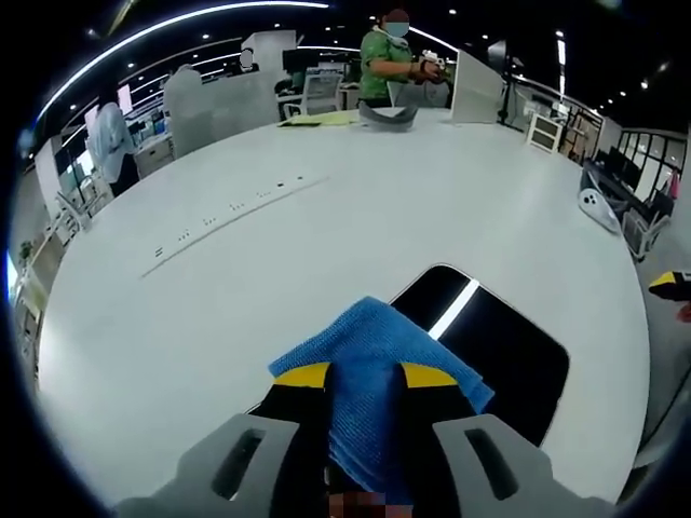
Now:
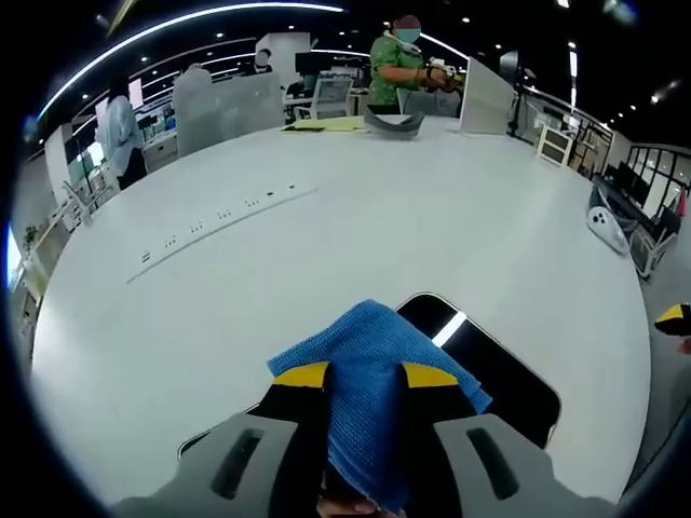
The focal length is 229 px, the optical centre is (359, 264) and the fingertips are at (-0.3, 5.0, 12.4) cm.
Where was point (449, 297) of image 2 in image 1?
[460, 266]
